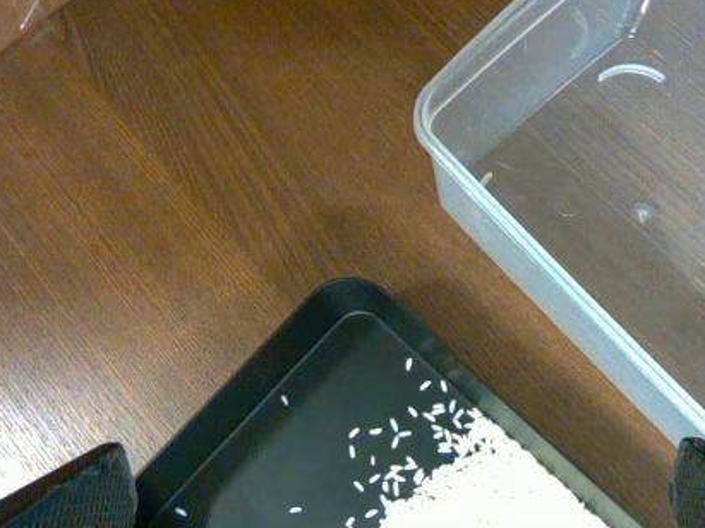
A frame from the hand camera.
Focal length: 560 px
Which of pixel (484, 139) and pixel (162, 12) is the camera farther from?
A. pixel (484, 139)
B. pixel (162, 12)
B

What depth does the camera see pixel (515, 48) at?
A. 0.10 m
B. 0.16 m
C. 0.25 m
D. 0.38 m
C

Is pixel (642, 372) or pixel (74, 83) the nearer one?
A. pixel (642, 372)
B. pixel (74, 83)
A

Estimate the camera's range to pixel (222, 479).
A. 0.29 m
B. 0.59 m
A

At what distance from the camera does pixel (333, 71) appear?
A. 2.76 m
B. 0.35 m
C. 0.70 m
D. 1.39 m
B

